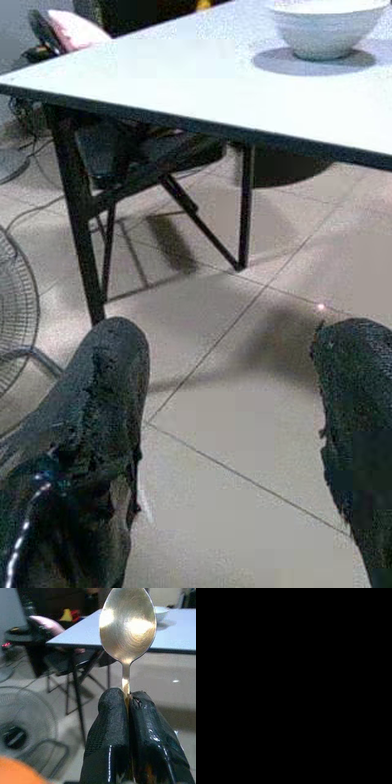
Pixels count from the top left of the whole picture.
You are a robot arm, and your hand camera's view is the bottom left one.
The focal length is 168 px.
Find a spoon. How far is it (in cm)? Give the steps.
Location: (128, 624)
Edges: (101, 643), (151, 643)
Apparent size = 151 - 101 = 50 px
True size ≈ 3.7 cm
Depth = focal length × true size / apparent size = 168 × 3.7 / 50 = 12.4 cm
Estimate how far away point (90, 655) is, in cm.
111.9
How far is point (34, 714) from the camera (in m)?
0.78
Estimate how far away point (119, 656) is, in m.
0.12
